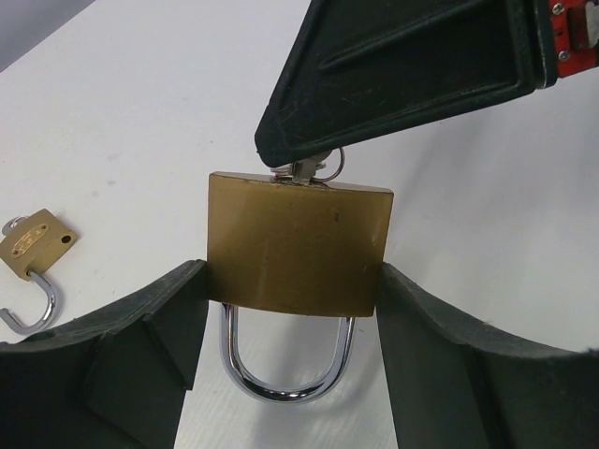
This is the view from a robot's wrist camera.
Question: Work out whether point <279, 186> or point <460, 235> is the more distant one.
Answer: That's point <460, 235>.

Question: Which of point <74, 43> and point <283, 357> is the camera farther from?
Answer: That's point <74, 43>.

Question: Depth of point <532, 315> from the viewer?
Answer: Approximately 215 mm.

Question: Is it more than 80 mm from the camera to point <495, 411>?
Answer: No

